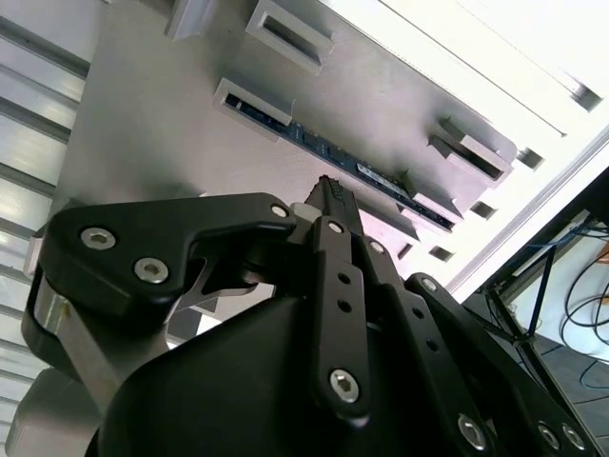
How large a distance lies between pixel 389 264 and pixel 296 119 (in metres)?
0.105

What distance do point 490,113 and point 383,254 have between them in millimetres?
126

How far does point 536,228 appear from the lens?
0.800 ft

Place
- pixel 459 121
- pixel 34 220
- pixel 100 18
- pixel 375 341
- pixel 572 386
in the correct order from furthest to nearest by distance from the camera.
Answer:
1. pixel 572 386
2. pixel 34 220
3. pixel 459 121
4. pixel 100 18
5. pixel 375 341

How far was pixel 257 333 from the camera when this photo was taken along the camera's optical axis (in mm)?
77

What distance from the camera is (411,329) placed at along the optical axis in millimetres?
88

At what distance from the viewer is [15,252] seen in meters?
0.248

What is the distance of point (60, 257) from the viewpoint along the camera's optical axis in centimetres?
7.1

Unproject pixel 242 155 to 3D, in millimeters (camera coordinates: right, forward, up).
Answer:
(-34, 208, 38)

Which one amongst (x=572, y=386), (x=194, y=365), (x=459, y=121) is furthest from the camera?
(x=572, y=386)

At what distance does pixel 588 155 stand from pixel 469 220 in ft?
0.245

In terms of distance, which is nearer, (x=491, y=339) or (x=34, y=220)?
(x=491, y=339)

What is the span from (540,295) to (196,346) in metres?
1.209

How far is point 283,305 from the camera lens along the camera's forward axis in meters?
0.088

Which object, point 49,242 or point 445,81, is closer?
point 49,242

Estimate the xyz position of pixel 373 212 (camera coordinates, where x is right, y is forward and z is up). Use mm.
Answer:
(41, 220, 7)

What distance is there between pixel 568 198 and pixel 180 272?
0.247 meters

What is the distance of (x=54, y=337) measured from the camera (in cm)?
8.1

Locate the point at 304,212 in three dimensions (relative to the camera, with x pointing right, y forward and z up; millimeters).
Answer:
(1, 139, 5)

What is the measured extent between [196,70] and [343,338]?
158 millimetres

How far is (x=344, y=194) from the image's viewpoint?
0.163 m

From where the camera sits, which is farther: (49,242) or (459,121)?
(459,121)

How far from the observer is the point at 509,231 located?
24.6 centimetres
